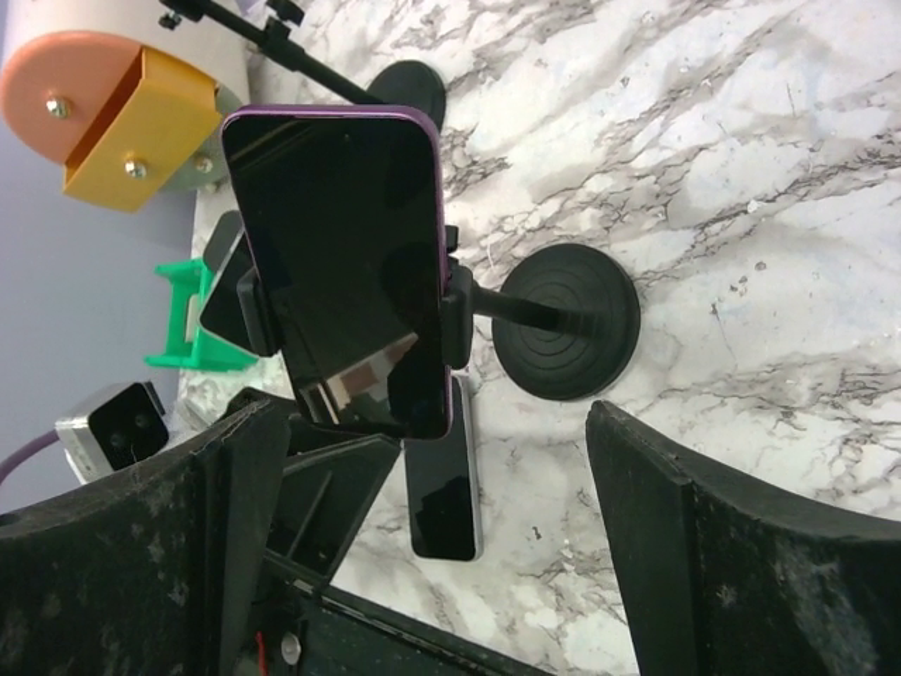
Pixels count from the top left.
The gripper's maximum opening is 5 inches. Is the purple phone too wide to go between the fingers? no
The purple phone is fixed. To meet it, should the stand at 408,83 go farther from the camera or closer to the camera? Reply with one of those two words. closer
